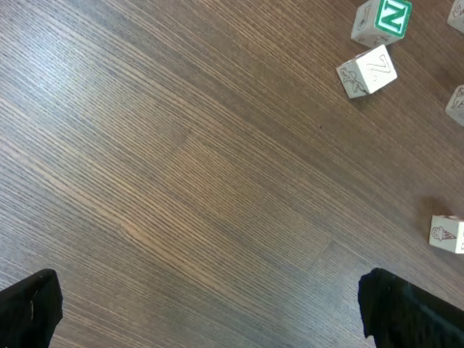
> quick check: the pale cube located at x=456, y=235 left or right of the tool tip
The pale cube located at x=456, y=235? right.
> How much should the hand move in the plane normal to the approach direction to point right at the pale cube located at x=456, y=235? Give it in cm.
Go 22.2 centimeters right and 10.3 centimeters down.
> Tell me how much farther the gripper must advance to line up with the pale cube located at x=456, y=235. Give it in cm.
16.2 centimeters more.
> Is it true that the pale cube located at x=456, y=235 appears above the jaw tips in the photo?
Yes.
